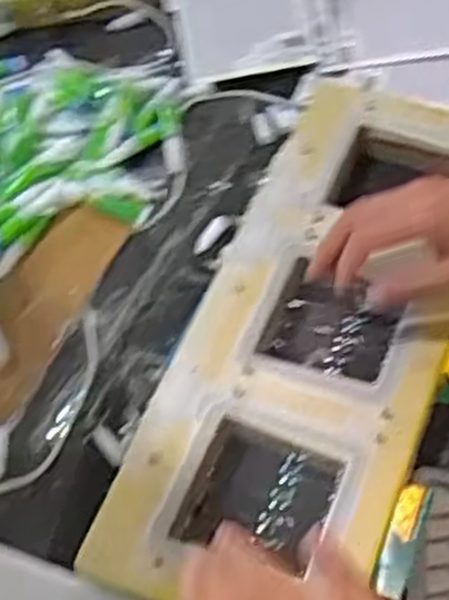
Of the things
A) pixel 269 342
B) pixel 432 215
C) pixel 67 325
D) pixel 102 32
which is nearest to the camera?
pixel 432 215

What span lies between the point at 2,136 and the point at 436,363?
15.69 inches

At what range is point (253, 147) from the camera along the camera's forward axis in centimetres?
74.0

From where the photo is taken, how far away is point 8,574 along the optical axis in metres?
0.552

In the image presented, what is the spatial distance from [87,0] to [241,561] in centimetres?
58.5

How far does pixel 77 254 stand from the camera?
0.696m

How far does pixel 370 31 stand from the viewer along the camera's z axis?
784mm

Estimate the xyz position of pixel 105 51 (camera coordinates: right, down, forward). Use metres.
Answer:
(-0.106, -0.224, 0.832)

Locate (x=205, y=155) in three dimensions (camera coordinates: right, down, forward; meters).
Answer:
(-0.015, -0.119, 0.748)

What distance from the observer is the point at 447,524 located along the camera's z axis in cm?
53.5

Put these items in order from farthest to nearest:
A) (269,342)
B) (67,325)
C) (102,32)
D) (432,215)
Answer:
(102,32) > (67,325) > (269,342) > (432,215)

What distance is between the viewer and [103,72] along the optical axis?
788 mm

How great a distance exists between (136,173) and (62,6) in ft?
0.684

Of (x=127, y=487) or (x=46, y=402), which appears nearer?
(x=127, y=487)

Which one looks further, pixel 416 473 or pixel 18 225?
pixel 18 225

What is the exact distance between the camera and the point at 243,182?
71.1 centimetres

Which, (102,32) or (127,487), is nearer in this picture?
(127,487)

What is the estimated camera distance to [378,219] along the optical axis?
539 mm

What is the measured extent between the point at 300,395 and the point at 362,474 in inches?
2.67

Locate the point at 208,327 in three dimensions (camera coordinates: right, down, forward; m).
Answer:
(-0.010, 0.019, 0.610)

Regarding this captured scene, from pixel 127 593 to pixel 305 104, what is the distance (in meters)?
0.431

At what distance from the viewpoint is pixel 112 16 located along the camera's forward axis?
0.841 meters

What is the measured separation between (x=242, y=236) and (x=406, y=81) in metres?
0.214
